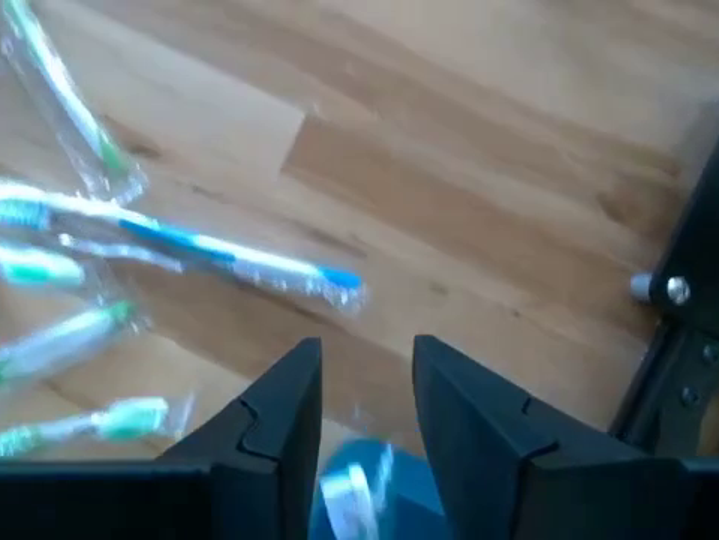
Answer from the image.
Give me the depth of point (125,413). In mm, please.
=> 228 mm or so.
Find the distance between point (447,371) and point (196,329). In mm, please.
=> About 184 mm apart.
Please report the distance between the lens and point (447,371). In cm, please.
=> It's about 8.6 cm away.
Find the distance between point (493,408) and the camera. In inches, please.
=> Depth: 2.8 in.
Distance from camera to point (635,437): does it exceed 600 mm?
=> no
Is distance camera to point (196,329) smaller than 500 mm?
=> yes
